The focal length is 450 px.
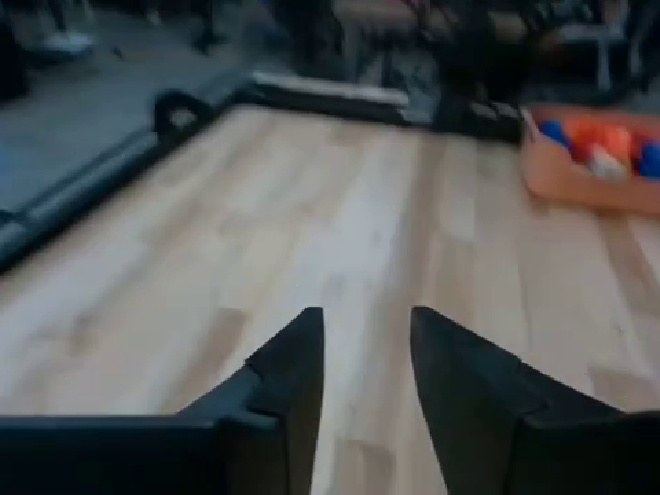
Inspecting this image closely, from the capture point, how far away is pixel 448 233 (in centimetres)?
48.2

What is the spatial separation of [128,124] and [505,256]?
3131 millimetres

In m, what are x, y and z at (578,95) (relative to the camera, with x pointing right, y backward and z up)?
(0.372, -0.670, 0.228)

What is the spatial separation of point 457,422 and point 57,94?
416.4 cm

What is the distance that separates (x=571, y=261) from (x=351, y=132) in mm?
379

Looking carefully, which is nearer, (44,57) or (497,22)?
(497,22)

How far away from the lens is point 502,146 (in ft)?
2.26

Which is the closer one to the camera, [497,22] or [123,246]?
[123,246]

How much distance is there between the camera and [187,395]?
30.2 centimetres

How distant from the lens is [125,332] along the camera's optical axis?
0.34 m

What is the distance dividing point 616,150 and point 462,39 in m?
0.27

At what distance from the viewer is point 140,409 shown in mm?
291

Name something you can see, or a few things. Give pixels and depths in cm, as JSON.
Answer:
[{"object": "orange tray", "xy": [624, 179], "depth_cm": 50.5}]

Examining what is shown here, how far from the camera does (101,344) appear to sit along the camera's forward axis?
33.2 centimetres

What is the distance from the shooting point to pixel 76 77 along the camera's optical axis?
379.0 centimetres

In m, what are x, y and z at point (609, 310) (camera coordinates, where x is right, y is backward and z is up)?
(0.249, -0.396, -0.056)

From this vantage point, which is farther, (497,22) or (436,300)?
(497,22)

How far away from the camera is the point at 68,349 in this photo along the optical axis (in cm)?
32.7
